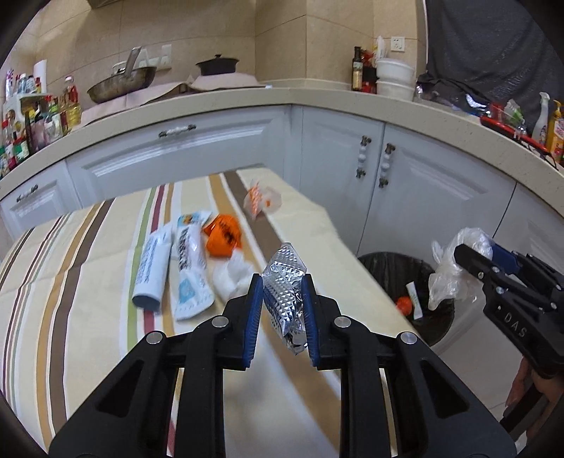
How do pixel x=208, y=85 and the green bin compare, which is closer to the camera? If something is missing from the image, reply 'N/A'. N/A
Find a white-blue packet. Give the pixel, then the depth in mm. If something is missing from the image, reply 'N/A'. x=190, y=268, 187 mm
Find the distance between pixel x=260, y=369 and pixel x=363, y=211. 560 mm
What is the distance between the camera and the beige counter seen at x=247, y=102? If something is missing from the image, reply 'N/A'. 614 mm
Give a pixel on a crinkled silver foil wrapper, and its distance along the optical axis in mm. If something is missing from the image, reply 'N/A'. x=284, y=292, 113 mm
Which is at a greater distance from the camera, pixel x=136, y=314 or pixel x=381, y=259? pixel x=381, y=259
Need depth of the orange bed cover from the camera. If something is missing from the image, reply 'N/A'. N/A
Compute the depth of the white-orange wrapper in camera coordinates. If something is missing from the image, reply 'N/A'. 293 mm
